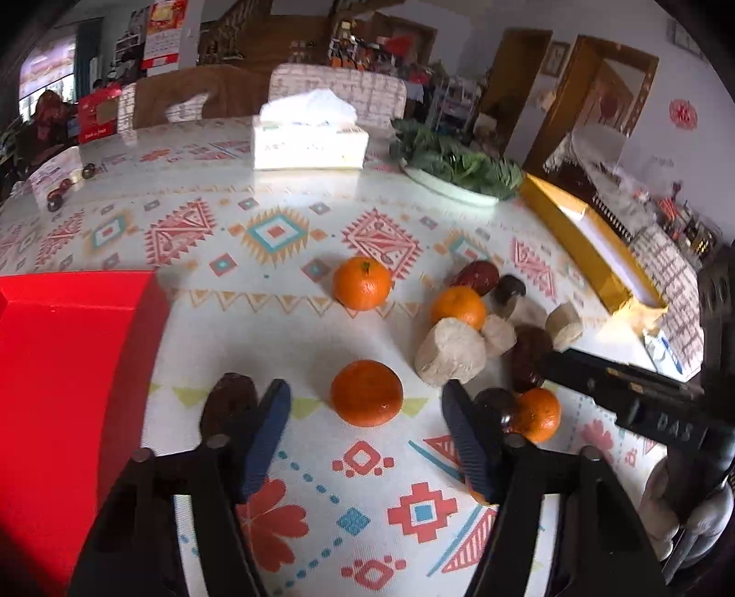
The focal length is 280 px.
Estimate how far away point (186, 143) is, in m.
0.336
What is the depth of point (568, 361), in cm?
12.9
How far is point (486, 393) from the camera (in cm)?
14.6
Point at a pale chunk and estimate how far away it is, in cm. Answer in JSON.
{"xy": [453, 351], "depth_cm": 14.4}
